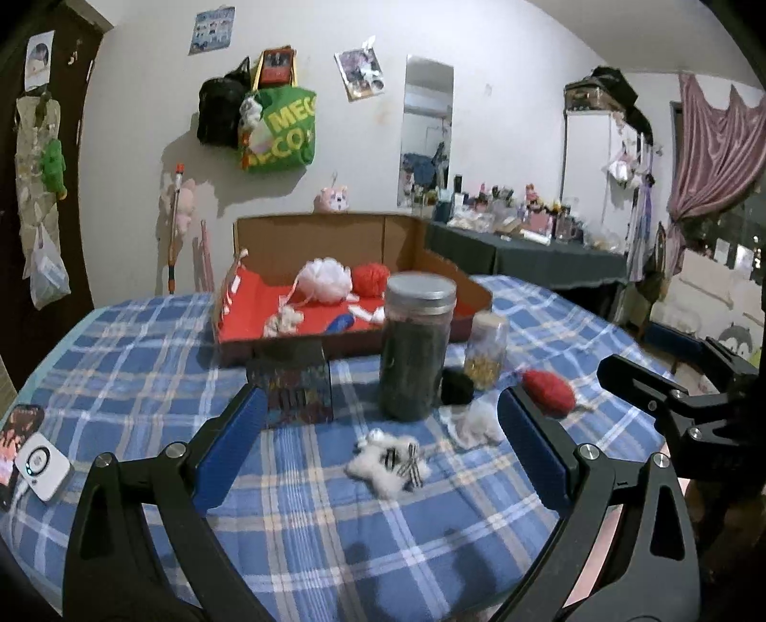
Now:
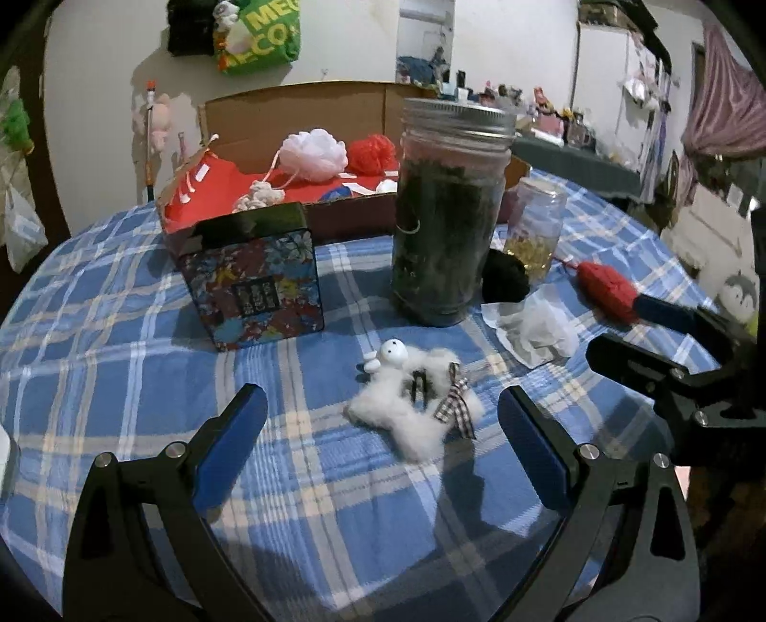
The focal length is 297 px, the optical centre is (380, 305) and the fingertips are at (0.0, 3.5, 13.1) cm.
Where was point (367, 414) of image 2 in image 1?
[357, 471]
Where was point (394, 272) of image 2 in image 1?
[379, 386]
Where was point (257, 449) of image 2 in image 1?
[289, 487]
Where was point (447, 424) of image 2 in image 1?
[405, 478]
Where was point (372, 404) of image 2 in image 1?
[361, 465]
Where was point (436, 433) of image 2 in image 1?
[398, 483]
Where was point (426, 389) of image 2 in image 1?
[394, 459]
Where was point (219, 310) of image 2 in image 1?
[269, 405]
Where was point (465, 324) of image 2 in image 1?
[427, 420]
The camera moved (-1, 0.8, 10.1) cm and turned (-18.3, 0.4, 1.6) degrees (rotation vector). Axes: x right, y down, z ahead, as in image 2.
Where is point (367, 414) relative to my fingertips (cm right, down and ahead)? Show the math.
Match in image 1: (357, 471)
Lens distortion: too large to triangulate
Depth ≈ 12.7 cm
Right of the camera ≈ -0.6 cm
Down from the camera ≈ 4.9 cm
Offset = (right, down, depth) - fingertips = (-0.6, 4.9, 12.7) - (0.0, 3.5, 13.1) = (-0.6, 1.4, -0.4) cm
Between the fingers? maybe
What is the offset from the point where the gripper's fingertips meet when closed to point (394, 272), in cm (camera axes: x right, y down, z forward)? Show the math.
Match in image 1: (379, 386)
Lens distortion: too large to triangulate
Depth ≈ 18.3 cm
Right of the camera = (x - centre x) * depth / focal length = (394 - 380) * 18.3 / 297 = 0.9 cm
Down from the camera = (y - centre y) * depth / focal length = (272 - 305) * 18.3 / 297 = -2.0 cm
Offset = (right, down, depth) - fingertips = (0.9, -2.0, 18.3) - (0.0, 3.5, 13.1) = (0.9, -5.5, 5.2) cm
Between the fingers? no
